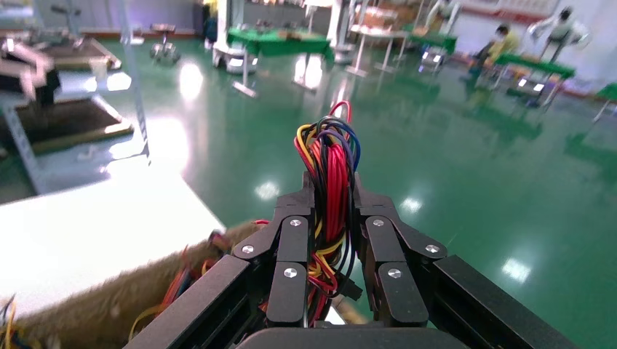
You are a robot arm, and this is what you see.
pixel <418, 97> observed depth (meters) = 4.13
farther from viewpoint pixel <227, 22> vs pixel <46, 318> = pixel <227, 22>
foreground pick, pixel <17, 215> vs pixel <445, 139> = pixel <17, 215>
